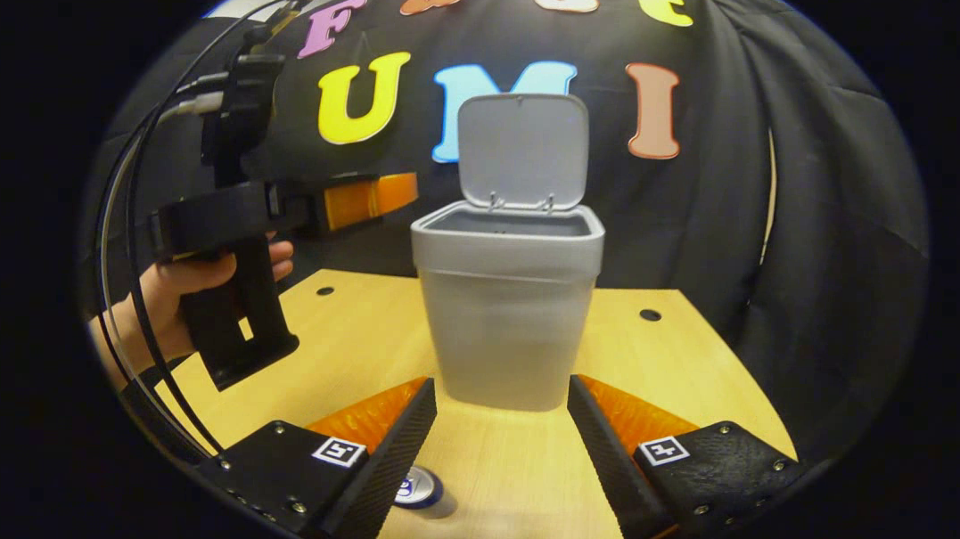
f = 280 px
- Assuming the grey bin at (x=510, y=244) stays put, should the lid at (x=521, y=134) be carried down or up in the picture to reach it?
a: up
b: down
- b: down
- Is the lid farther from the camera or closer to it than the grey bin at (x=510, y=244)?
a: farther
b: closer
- a: farther
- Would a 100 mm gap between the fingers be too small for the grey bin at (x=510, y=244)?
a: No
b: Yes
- b: Yes
